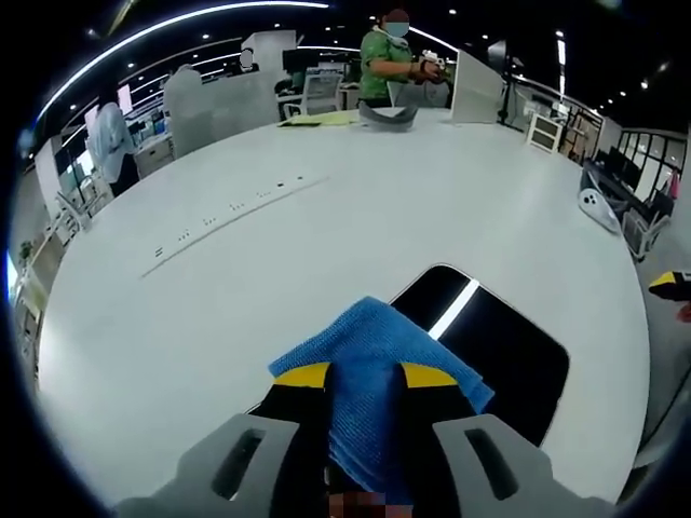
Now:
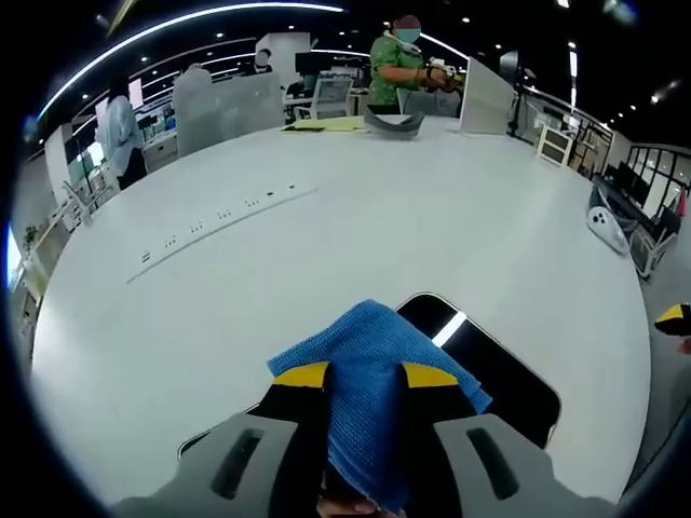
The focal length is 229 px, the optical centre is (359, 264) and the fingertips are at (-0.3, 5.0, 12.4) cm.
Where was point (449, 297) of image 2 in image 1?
[460, 266]
